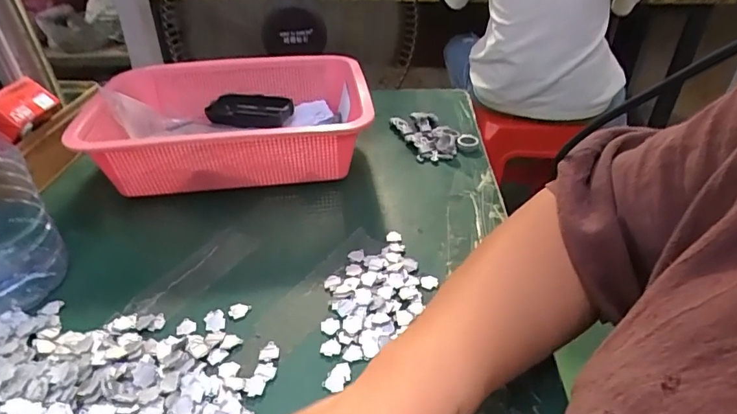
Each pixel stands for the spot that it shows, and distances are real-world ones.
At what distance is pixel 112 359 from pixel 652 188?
349 mm

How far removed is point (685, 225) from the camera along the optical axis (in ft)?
0.748

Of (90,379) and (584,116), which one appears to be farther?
(584,116)

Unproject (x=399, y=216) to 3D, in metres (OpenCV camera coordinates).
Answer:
(0.031, 0.010, 0.480)

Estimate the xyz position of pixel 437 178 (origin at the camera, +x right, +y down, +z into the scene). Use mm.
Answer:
(77, -32, 540)

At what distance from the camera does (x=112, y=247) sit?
0.446 metres

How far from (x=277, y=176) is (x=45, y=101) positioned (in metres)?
0.252

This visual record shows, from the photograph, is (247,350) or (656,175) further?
(247,350)

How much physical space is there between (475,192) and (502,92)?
770 millimetres

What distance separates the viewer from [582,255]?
28.2 cm

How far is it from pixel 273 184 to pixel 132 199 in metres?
0.147

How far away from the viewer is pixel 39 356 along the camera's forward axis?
1.081ft

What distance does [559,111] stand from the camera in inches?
46.81

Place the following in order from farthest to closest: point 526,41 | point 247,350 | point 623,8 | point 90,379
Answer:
point 623,8 → point 526,41 → point 247,350 → point 90,379

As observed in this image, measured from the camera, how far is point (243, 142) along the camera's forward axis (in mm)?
454

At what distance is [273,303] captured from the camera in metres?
0.384

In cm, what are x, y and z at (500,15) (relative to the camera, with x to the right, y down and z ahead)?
(31.0, -45.0, 112.6)

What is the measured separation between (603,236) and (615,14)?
1231 millimetres

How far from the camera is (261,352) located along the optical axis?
1.122 ft

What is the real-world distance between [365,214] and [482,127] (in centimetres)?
87.0

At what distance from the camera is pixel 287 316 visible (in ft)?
1.220

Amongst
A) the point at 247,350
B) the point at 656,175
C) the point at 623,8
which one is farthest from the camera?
the point at 623,8

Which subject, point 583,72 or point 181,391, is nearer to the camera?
point 181,391
